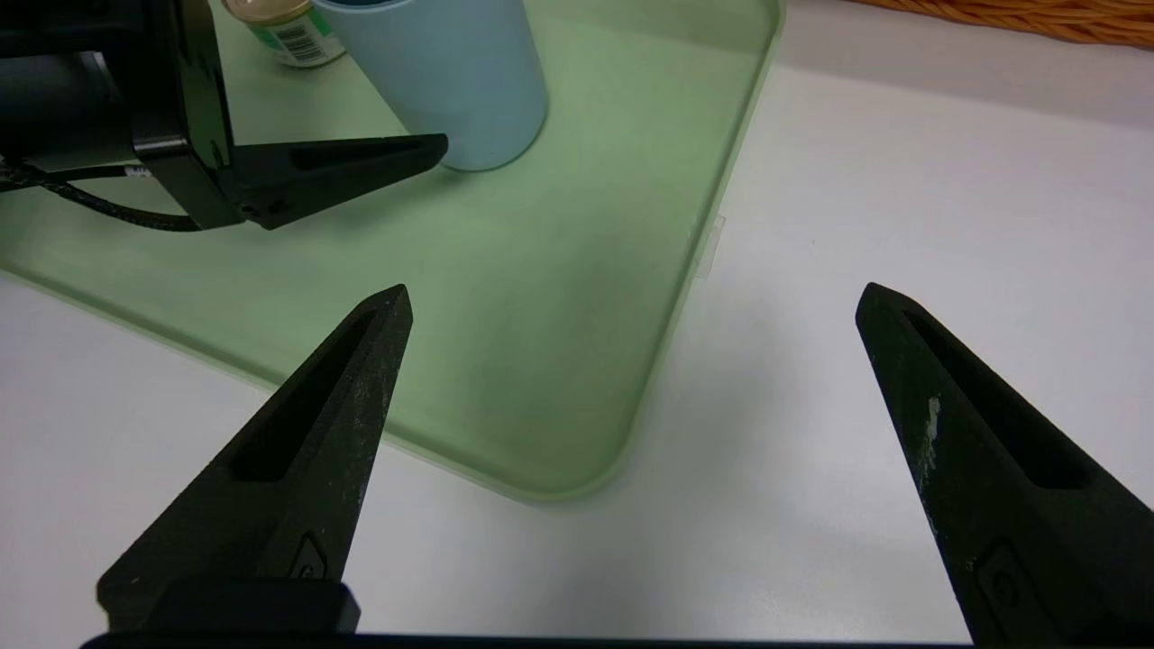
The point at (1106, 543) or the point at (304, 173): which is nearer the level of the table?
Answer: The point at (304, 173)
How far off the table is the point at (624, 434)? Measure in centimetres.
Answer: 0 cm
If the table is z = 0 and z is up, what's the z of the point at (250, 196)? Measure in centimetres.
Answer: 8 cm
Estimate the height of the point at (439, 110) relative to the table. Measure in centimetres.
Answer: 5 cm
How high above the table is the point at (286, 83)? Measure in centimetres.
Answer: 0 cm
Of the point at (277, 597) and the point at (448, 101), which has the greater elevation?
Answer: The point at (277, 597)
